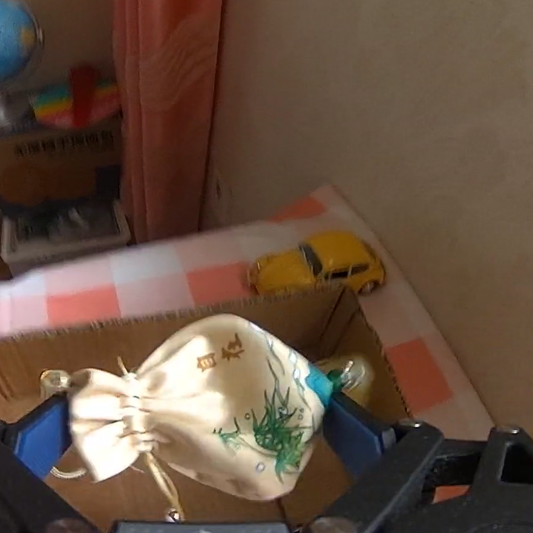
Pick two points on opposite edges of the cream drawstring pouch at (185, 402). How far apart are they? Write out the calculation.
Real size ≈ 4.8 cm
Edges: (178, 471), (194, 322)
Size in the image = √((194 − 178)² + (471 − 322)²) = 150 px
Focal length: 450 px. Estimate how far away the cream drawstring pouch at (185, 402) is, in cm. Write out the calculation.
Distance = focal length × real size ÷ size in the image = 450 × 4.8 ÷ 150 = 14.4 cm
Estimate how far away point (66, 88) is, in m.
0.908
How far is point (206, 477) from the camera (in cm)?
12.7
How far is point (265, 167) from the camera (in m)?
0.614
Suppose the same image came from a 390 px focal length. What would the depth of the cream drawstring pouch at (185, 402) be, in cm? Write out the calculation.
Distance = focal length × real size ÷ size in the image = 390 × 4.8 ÷ 150 = 12.5 cm
